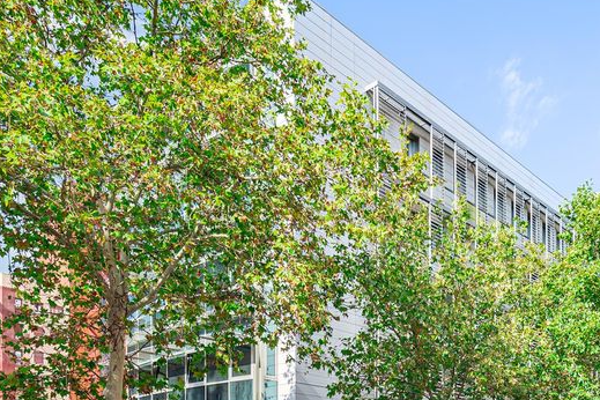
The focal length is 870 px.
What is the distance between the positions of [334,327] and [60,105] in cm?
1935

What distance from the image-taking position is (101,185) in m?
17.1

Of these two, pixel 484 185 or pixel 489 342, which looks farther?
pixel 484 185

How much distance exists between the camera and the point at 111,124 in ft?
52.4

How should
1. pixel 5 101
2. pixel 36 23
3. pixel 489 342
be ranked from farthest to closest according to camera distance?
pixel 489 342, pixel 36 23, pixel 5 101

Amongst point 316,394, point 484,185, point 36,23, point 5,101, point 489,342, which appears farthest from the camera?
point 484,185

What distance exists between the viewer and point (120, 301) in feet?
61.8

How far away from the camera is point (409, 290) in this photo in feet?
75.6

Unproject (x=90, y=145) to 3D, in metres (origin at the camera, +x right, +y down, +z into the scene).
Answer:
(-3.58, -0.93, 15.52)

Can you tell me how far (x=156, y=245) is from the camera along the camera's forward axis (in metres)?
17.2

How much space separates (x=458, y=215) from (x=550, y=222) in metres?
29.1

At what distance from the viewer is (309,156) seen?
17.8 metres

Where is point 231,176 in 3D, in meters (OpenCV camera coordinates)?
(-1.32, -0.46, 17.38)

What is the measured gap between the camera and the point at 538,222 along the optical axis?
4930 centimetres

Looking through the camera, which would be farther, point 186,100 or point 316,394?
point 316,394

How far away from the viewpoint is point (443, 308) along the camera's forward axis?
23.1 metres

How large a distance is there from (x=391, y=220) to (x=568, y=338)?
375 inches

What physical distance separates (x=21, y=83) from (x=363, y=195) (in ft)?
23.6

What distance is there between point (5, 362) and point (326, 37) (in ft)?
187

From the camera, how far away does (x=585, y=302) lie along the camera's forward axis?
2964 centimetres

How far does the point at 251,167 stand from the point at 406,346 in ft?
28.4

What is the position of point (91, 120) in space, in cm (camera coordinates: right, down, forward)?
(-360, -136, 1573)

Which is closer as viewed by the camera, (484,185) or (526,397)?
(526,397)
